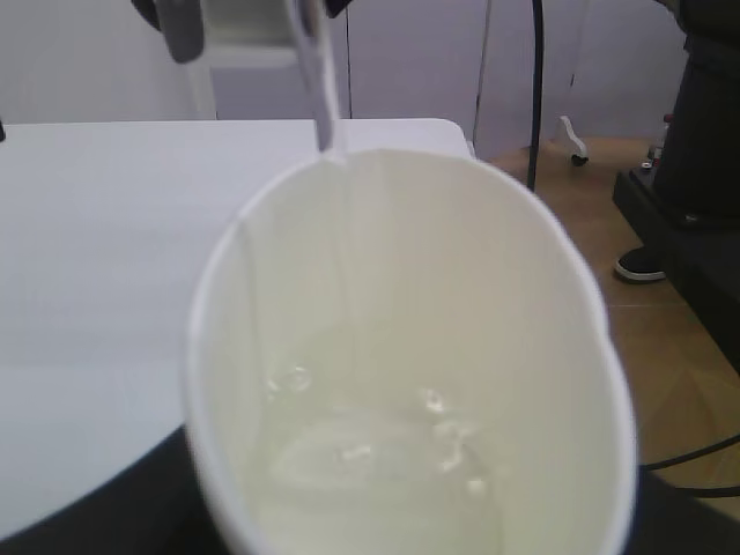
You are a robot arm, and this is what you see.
Measured from the camera, the wooden floor @ (682,383) is 3.8 feet away.
Seen from the camera, the spot at pixel (733,380) lies at a depth of 3.8 feet.
The range from the camera to the spot at pixel (589,81) is 6.1 feet.
From the viewpoint of this photo, the spot at pixel (41,397) is 0.9 feet away.
Measured from the camera, the spot at pixel (367,88) is 5.3 feet away.
